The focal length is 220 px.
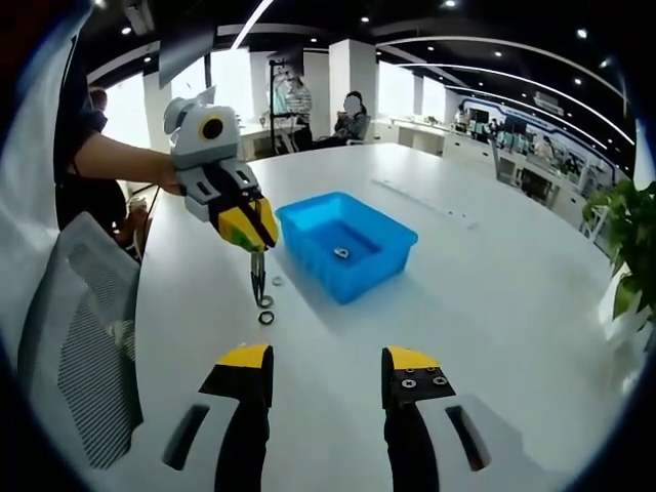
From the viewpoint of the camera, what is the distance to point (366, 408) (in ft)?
0.463

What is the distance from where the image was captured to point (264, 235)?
0.179 metres

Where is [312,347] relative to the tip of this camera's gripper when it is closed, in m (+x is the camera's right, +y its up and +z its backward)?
(-0.020, -0.030, -0.065)

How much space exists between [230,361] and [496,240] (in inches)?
18.00

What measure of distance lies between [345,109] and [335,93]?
197.2cm

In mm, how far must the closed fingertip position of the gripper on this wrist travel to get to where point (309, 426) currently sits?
79

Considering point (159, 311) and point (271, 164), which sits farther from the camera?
point (271, 164)

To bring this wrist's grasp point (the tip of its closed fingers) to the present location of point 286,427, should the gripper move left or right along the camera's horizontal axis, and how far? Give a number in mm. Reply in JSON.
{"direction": "left", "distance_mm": 38}

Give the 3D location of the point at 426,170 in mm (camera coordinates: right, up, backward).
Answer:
(349, 286, -679)

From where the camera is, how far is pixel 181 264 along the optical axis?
28.4 centimetres

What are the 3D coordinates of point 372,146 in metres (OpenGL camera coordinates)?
(0.223, 0.536, -1.000)

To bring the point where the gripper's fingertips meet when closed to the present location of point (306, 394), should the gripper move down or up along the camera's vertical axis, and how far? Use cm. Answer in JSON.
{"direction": "down", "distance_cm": 5.8}

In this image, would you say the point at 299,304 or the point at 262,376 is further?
the point at 299,304

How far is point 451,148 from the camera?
6.794 feet

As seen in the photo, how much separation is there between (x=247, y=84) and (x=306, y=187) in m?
4.005

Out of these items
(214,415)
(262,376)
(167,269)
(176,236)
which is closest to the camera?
(214,415)

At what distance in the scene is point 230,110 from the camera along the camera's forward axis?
170 millimetres

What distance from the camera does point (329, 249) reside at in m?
0.310

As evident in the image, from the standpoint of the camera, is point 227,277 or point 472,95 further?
point 472,95

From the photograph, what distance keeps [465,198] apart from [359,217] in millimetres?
376

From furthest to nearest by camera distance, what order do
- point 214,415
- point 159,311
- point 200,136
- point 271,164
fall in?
point 271,164 → point 159,311 → point 200,136 → point 214,415

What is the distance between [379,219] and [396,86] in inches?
211.13

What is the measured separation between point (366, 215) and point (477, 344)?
0.762 feet

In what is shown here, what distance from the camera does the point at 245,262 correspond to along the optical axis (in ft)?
0.953

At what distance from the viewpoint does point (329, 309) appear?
0.750ft

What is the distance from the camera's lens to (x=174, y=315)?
0.684 ft

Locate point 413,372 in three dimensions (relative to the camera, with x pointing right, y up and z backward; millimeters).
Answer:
(36, -51, -76)
